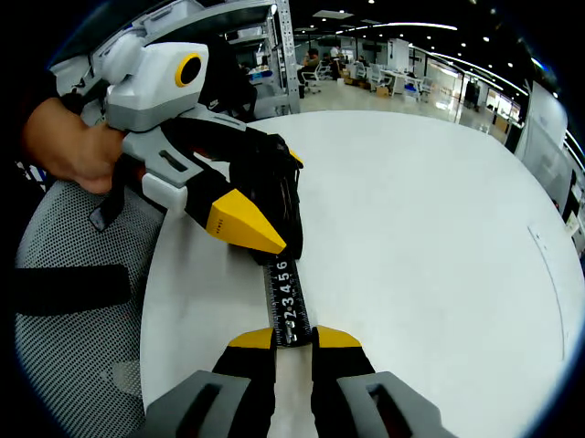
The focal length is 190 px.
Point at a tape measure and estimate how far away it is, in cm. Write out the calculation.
Location: (287, 307)
Opposite edges: (268, 304), (302, 296)
Span in pixels = sqrt((302 - 268)**2 + (304 - 296)**2) = 35 px
Real span ~ 2.2 cm
Depth = focal length * real span / span in pixels = 190 * 2.2 / 35 = 11.9 cm
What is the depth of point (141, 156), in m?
0.085
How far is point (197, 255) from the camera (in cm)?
17.3
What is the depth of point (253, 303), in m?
0.141
